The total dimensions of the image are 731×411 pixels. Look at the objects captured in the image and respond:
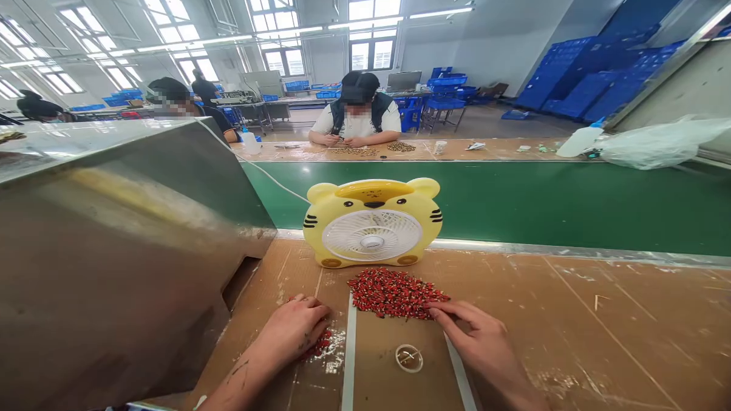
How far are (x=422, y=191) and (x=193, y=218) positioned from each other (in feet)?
1.14

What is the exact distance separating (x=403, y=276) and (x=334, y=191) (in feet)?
1.01

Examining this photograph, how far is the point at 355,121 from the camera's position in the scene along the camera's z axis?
1.30 m

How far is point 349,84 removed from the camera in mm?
973

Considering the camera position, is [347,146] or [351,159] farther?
[347,146]

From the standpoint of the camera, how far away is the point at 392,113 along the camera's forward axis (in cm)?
121.8

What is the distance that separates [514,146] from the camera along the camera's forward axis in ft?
3.88

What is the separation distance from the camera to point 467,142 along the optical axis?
1.22 m

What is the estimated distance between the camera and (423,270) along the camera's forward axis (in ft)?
1.52

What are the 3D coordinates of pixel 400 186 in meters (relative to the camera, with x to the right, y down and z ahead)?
(0.050, -0.037, 0.294)

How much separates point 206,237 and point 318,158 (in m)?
0.86

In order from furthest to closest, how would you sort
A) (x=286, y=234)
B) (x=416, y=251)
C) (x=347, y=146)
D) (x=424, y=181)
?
1. (x=347, y=146)
2. (x=286, y=234)
3. (x=416, y=251)
4. (x=424, y=181)

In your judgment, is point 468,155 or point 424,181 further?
point 468,155

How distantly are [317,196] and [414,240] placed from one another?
217 millimetres

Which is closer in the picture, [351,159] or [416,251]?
[416,251]

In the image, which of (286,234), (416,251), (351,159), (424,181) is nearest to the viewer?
(424,181)

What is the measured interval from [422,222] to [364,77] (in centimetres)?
108.9

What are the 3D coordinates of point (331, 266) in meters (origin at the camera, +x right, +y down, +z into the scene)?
(-0.077, 0.180, 0.419)

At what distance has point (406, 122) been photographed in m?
3.83

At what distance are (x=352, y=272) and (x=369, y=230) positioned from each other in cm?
18.4

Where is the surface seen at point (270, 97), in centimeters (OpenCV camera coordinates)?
(-184.6, -281.2, 345.4)

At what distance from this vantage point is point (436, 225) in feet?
1.20

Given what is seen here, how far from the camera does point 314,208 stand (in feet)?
1.00
